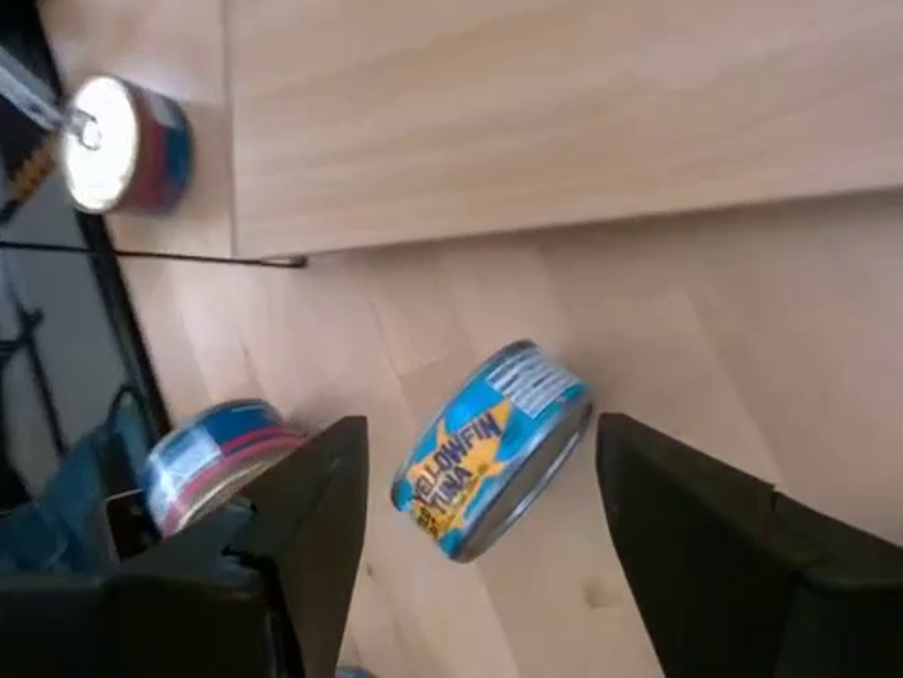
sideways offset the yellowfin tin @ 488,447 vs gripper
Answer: 10 mm to the right
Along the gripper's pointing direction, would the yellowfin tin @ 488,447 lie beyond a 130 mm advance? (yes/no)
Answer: No
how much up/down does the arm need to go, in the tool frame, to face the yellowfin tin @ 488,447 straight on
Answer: 48 mm down
